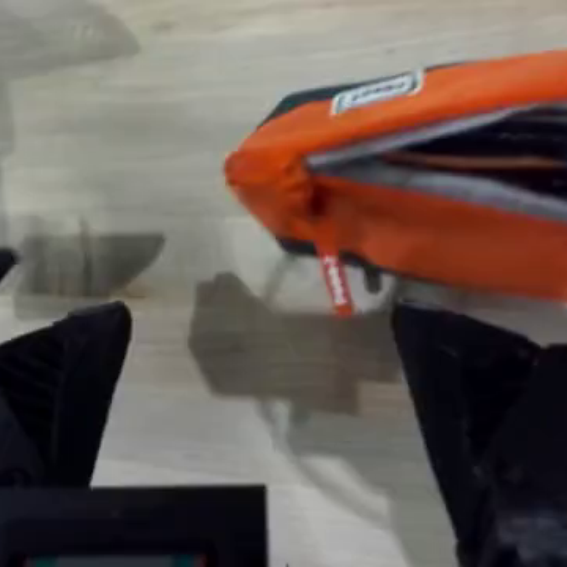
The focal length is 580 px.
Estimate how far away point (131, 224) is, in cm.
31.8
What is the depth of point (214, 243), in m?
0.305
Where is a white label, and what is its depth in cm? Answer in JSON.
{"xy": [402, 85], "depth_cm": 22.4}
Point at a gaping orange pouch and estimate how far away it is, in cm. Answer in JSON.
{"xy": [388, 174], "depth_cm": 19.4}
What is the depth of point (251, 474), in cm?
30.4
